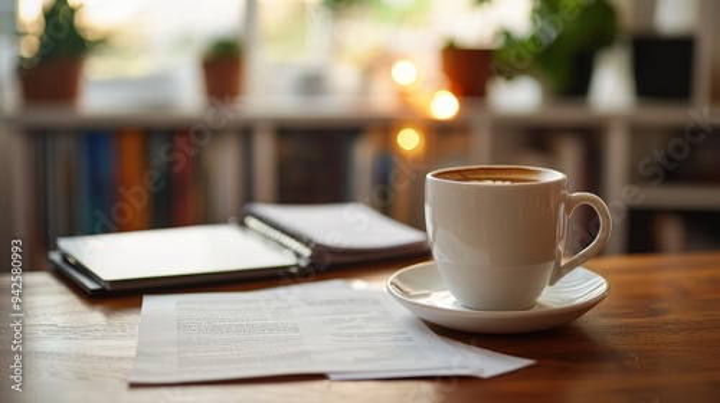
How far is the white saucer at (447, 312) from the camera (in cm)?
92.3
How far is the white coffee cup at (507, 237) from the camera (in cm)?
88.7
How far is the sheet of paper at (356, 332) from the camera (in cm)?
87.2
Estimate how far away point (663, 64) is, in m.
2.430
